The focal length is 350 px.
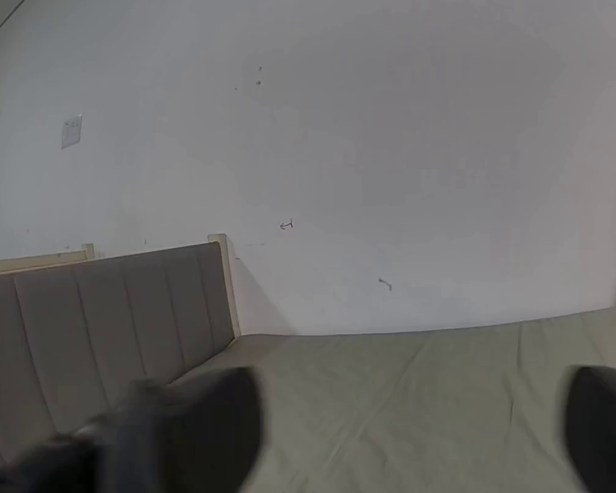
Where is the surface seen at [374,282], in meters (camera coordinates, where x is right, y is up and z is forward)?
(0.218, -0.122, 1.149)

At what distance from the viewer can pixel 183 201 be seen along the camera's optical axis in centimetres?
139.3

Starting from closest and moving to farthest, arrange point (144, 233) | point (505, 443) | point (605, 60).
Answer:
1. point (505, 443)
2. point (605, 60)
3. point (144, 233)

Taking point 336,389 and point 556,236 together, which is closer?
point 336,389

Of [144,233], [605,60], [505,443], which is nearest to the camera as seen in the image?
[505,443]

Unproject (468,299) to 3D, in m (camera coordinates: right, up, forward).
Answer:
(0.513, -0.182, 1.041)

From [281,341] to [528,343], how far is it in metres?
0.79

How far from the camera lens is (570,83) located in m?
0.83

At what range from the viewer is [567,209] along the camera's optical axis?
2.922 ft

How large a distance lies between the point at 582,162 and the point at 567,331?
563 millimetres

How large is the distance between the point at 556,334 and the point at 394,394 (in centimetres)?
51.0

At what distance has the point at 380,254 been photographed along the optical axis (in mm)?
1131

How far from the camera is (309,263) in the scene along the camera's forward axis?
1.22m

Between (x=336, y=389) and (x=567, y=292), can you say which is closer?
(x=336, y=389)

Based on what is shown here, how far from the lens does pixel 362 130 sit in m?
1.11

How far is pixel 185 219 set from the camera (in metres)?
1.40

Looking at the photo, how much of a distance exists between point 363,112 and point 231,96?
54.4 centimetres

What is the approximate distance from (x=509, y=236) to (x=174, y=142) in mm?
1344

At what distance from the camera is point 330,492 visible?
443 millimetres

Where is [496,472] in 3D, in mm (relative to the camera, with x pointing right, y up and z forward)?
(243, -343, 390)

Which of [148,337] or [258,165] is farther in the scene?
[258,165]

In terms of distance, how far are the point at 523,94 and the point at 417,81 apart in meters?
0.36

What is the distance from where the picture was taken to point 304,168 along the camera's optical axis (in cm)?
119.5
